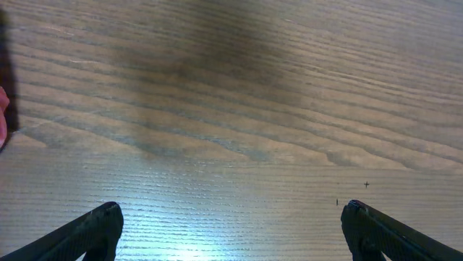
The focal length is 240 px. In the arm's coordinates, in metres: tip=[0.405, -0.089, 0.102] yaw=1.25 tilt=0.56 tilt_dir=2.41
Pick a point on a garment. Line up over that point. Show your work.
Garment: pixel (3, 98)
Going straight down, the gripper lands at: (200, 177)
Error right in the picture ≈ -0.141 m
Error up in the picture ≈ 0.059 m
Picture right, in the arm's axes = (cos(yaw), sin(yaw)) = (cos(1.25), sin(1.25)) = (0.315, 0.949)
Picture up, in the arm's axes = (-sin(yaw), cos(yaw)) = (-0.949, 0.315)
Move = error right × picture right + error up × picture up = -0.141 × (0.315, 0.949) + 0.059 × (-0.949, 0.315) = (-0.100, -0.115) m
Target = tip + move = (0.405, -0.089) + (-0.100, -0.115) = (0.305, -0.204) m
Length of the move = √((-0.100)² + (-0.115)²) = 0.152 m
Lined up already (within 0.02 m)? 0.152 ≥ 0.02, so no
